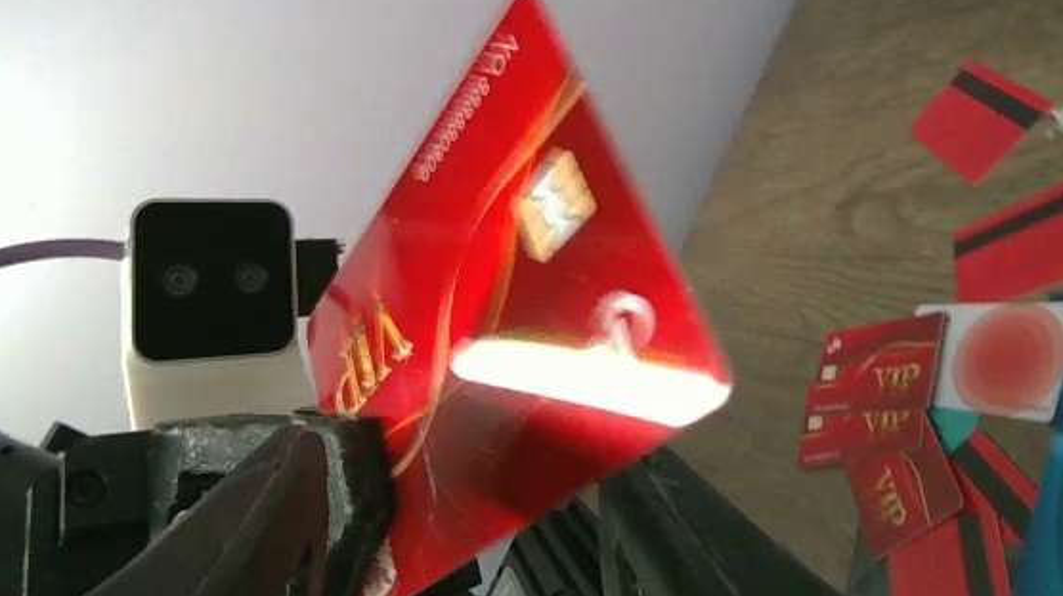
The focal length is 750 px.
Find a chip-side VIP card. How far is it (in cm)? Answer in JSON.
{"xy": [905, 493], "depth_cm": 34.7}
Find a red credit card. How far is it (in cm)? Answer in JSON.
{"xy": [880, 365], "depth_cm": 39.9}
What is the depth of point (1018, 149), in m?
0.385
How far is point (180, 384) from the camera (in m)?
0.187
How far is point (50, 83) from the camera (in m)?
0.698
